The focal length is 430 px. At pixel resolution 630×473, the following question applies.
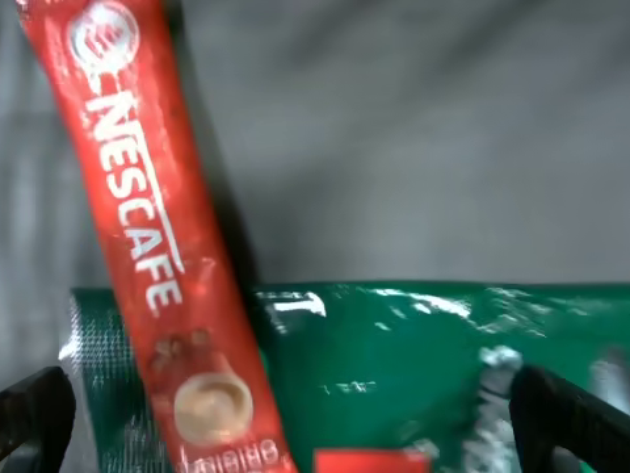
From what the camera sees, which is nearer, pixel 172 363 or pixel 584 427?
pixel 584 427

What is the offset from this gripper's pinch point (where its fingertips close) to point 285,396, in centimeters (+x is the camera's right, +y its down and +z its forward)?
(-0.2, 0.7, 1.3)

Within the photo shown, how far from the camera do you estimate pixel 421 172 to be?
0.347 ft

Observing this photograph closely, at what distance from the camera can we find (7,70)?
10.0 cm

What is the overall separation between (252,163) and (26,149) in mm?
57

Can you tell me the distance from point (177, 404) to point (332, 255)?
0.170 ft

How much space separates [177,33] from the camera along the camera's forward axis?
99 millimetres

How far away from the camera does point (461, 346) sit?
108 millimetres

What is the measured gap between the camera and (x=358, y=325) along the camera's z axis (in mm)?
107

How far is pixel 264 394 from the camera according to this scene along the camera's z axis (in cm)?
10.1

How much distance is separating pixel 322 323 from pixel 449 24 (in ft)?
0.253

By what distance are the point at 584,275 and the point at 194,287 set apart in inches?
3.77

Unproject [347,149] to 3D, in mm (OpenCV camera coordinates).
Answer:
(8, -21, 105)

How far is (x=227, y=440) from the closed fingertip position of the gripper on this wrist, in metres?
0.022

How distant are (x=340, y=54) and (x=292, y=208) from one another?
3.8 centimetres

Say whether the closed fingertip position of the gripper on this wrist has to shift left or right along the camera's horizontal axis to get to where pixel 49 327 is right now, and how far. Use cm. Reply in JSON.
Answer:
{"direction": "left", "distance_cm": 6.6}

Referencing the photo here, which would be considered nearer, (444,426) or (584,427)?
(584,427)

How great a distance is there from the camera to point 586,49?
102mm

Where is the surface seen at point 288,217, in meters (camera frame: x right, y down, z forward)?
(-0.007, -0.005, 0.107)

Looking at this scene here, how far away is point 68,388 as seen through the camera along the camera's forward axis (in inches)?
3.56

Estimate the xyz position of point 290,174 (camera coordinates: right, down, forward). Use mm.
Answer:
(-6, -15, 105)

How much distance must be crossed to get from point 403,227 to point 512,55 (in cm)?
4.7

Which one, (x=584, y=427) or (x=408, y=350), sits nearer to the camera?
(x=584, y=427)

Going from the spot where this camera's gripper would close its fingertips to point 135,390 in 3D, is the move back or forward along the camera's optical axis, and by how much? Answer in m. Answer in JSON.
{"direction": "forward", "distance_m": 0.019}

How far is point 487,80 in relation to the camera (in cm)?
10.3
